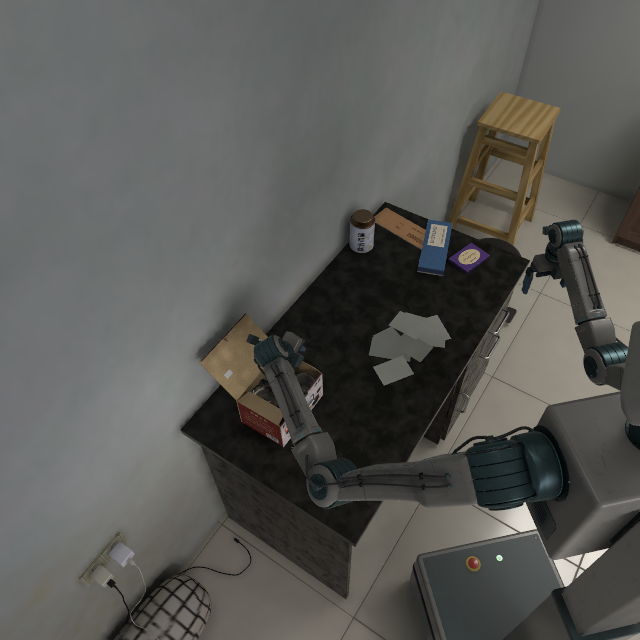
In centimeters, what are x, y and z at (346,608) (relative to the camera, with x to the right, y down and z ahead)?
(9.4, 102.8, 211.4)

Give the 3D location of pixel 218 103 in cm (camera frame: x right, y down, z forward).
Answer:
(-21.8, -46.4, 127.2)

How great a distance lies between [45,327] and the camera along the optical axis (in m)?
1.13

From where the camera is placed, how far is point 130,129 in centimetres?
109.6

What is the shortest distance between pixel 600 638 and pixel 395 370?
0.87 m

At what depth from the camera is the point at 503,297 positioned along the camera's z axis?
6.634 ft

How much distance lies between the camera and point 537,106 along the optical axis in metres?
2.82

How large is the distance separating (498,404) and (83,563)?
1775 millimetres

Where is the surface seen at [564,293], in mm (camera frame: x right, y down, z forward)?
(1243, -135, 3013)

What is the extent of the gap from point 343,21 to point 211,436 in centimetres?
119.0

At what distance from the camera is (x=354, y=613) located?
6.899ft

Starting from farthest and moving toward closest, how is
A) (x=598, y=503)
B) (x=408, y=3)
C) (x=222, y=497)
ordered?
(x=222, y=497) → (x=408, y=3) → (x=598, y=503)

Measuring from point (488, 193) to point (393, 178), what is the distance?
138.3 cm

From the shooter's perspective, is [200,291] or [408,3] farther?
[408,3]

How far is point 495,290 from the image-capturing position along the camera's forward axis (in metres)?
2.04

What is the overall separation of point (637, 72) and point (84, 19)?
9.575 feet

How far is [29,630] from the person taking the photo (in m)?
1.53

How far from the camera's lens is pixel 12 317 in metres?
1.05

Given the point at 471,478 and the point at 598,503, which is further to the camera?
the point at 471,478

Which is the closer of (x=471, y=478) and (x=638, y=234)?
(x=471, y=478)

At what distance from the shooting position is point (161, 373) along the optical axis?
1536 millimetres

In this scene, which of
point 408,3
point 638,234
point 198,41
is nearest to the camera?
point 198,41

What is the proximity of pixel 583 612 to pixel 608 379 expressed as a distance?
1.752 ft
